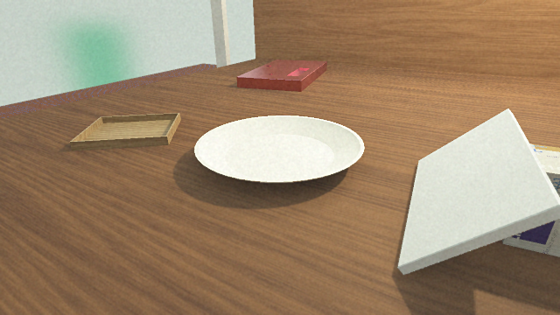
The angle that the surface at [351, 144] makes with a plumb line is 59°.
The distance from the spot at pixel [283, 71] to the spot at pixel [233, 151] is 359 mm.
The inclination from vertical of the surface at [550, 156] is 90°.
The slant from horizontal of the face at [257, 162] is 0°.
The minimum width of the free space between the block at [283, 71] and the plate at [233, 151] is 193 mm.
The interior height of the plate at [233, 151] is 14 mm.
